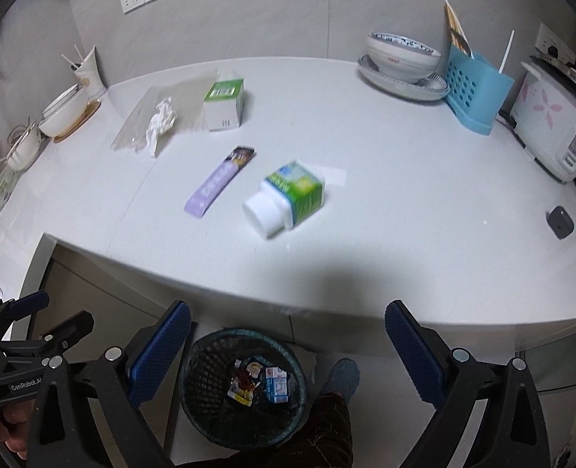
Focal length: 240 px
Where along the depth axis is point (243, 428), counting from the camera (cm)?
around 42.3 cm

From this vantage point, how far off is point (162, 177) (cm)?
around 27.3 cm

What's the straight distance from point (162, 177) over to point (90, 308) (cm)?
around 38.5 cm

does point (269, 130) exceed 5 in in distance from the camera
yes

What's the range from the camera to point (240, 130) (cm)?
around 31.1 cm

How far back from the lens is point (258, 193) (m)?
around 0.200 m

